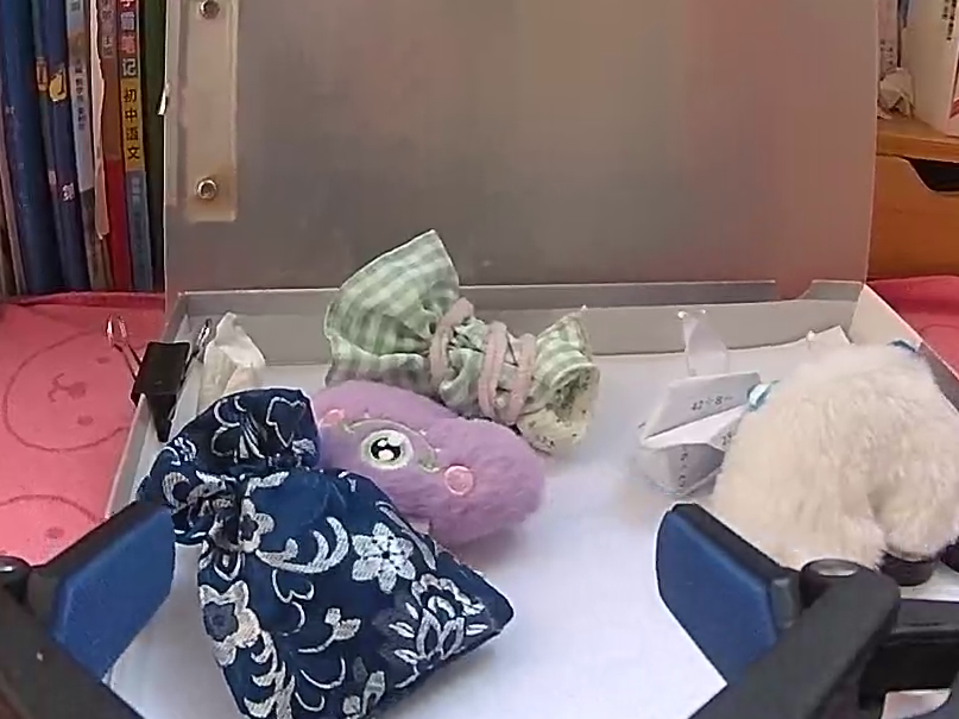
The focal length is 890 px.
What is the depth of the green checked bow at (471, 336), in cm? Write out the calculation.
Actual span ≈ 9.6 cm
Endpoints: (338, 293), (599, 378)
Span in pixels = √((599 - 338)² + (378 - 293)²) = 274 px
Distance = focal length × actual span / span in pixels = 890 × 9.6 / 274 = 31.2 cm
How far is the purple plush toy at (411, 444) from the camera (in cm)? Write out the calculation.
Actual span ≈ 7.3 cm
Endpoints: (327, 389), (523, 518)
Span in pixels = √((523 - 327)² + (518 - 389)²) = 235 px
Distance = focal length × actual span / span in pixels = 890 × 7.3 / 235 = 27.6 cm
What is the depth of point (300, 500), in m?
0.215
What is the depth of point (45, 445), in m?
0.303
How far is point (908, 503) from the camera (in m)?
0.239
